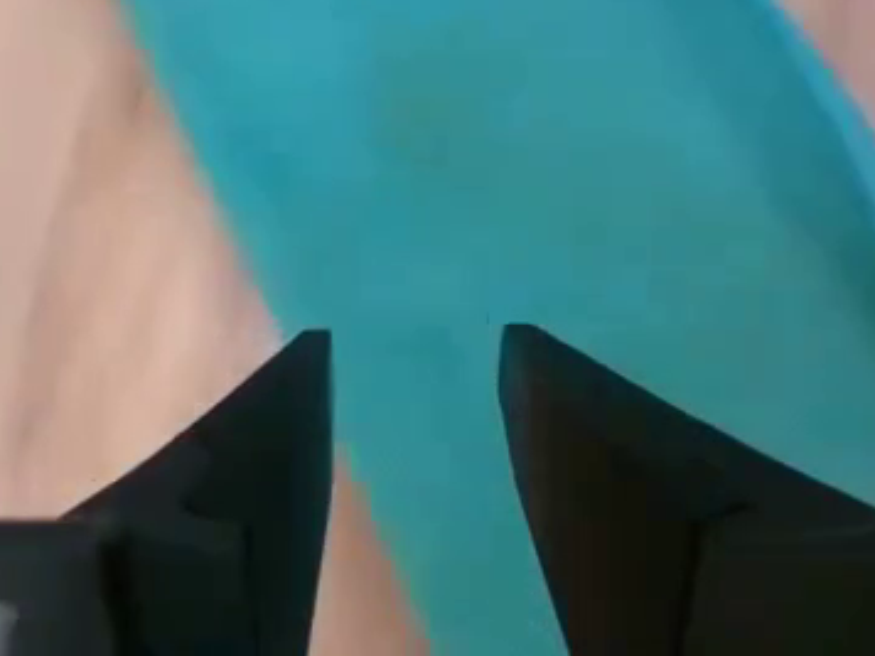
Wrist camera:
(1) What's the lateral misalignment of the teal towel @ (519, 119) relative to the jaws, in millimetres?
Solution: right: 33 millimetres
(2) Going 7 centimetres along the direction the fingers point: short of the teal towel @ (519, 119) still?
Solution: yes
